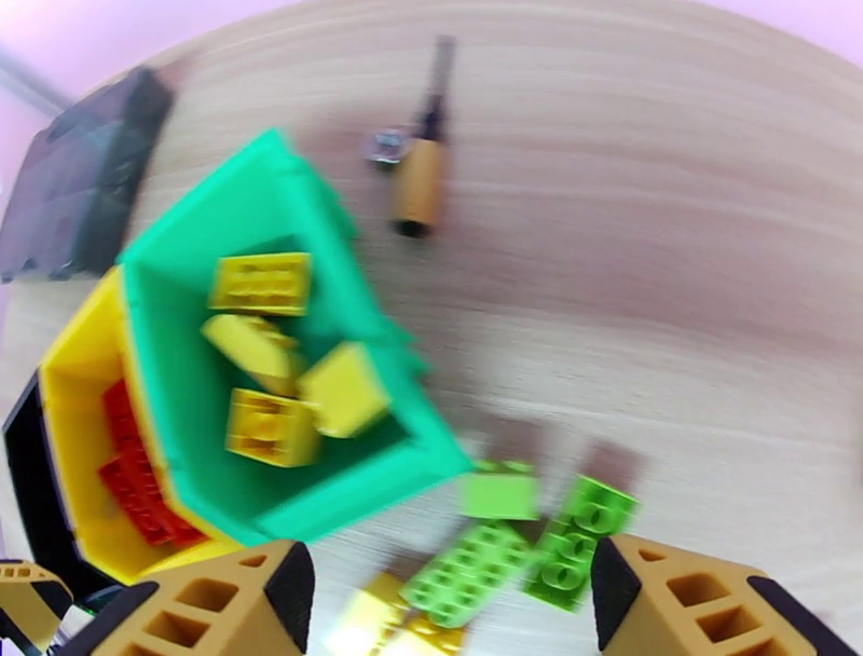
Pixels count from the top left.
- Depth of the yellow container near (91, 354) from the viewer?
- 23.7 cm
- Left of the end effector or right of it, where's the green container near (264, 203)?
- Left
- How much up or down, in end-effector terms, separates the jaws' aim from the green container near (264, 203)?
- Up 4.7 cm
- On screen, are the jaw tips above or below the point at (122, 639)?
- Above
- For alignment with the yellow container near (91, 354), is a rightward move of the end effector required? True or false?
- False
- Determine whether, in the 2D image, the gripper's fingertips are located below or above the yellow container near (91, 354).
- Below
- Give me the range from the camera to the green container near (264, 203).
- 22.6 cm
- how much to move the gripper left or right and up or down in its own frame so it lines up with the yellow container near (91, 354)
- Left 24.5 cm / down 3.3 cm
